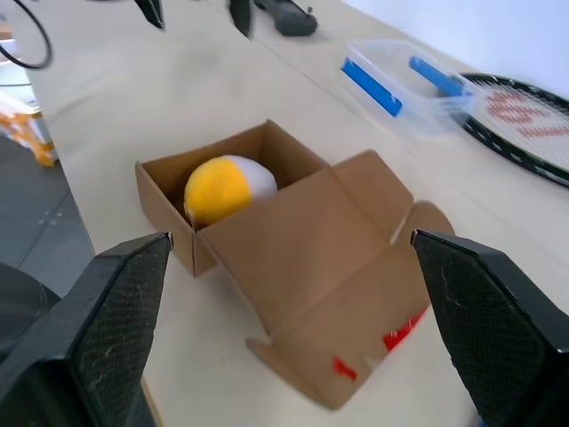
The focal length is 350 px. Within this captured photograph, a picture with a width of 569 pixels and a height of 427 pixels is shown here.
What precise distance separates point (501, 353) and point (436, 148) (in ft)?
1.55

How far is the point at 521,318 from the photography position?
61 millimetres

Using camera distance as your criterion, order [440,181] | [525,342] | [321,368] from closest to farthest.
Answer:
[525,342] → [321,368] → [440,181]

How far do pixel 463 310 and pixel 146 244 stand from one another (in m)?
0.07

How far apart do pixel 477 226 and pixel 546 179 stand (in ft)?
0.57

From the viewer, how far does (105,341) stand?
6.3 cm

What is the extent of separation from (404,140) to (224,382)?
0.40m

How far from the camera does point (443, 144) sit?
50.0cm

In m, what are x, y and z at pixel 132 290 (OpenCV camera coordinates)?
(-0.031, 0.017, 0.074)

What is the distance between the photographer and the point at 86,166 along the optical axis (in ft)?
1.19

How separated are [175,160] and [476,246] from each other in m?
0.27

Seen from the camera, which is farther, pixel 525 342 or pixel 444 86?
pixel 444 86

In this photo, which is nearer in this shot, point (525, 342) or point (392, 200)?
point (525, 342)

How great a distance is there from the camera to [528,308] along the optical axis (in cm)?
6.1

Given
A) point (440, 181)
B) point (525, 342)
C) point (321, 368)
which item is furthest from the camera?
point (440, 181)

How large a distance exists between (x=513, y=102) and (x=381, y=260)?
19.90 inches

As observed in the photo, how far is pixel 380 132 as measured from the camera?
1.640 ft

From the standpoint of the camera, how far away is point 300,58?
63.4 cm

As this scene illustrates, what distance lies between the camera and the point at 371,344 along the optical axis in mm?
241

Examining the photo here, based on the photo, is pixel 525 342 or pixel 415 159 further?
pixel 415 159

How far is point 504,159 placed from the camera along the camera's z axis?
492 millimetres

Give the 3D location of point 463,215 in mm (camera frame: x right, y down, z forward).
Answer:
(206, 6, 395)

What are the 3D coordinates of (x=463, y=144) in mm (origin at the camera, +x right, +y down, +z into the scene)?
(266, -94, 508)
